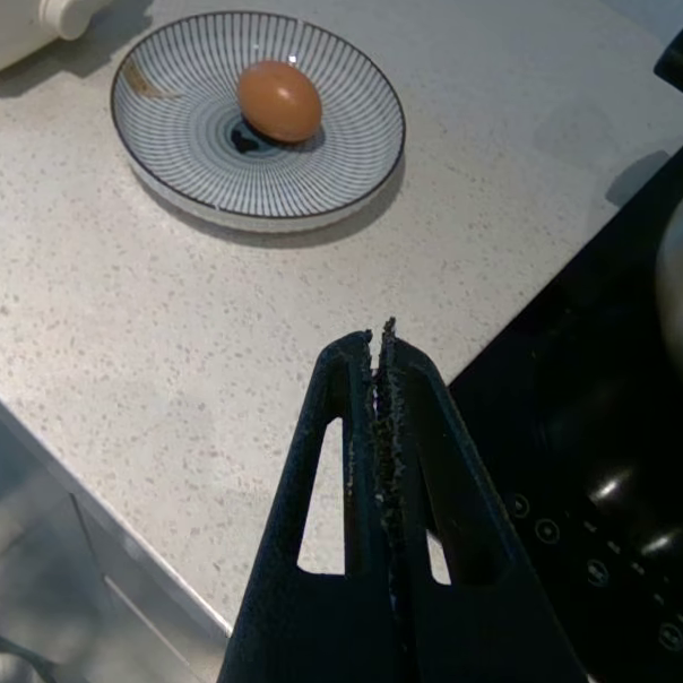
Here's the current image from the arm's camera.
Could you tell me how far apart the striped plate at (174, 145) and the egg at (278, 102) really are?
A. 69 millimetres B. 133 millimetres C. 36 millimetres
A
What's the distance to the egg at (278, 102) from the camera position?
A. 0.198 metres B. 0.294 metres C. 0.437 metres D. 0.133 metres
C
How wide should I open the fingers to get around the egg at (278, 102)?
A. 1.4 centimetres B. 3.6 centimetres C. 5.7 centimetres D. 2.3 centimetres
C
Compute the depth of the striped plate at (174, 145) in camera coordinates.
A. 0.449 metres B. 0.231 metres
A
